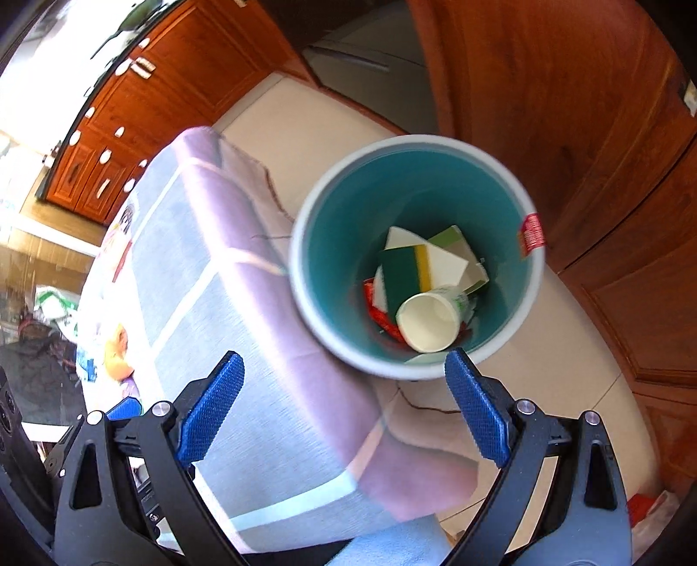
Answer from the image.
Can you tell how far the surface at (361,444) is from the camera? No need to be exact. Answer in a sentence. In this image, the depth of the surface at (361,444) is roughly 7 in.
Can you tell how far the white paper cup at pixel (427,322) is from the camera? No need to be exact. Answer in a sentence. In this image, the depth of the white paper cup at pixel (427,322) is roughly 12 in.
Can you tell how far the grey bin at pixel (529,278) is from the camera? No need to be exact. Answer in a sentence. In this image, the depth of the grey bin at pixel (529,278) is roughly 7 in.
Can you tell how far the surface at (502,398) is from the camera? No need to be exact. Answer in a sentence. In this image, the depth of the surface at (502,398) is roughly 3 in.
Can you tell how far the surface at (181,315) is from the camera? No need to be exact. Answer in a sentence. In this image, the depth of the surface at (181,315) is roughly 9 in.
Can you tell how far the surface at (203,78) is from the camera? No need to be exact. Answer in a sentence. In this image, the depth of the surface at (203,78) is roughly 34 in.
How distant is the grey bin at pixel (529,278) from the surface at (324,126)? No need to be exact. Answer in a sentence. Going straight from the surface at (324,126) to the grey bin at pixel (529,278) covers 37 in.
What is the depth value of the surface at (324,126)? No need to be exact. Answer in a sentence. The surface at (324,126) lies at roughly 34 in from the camera.
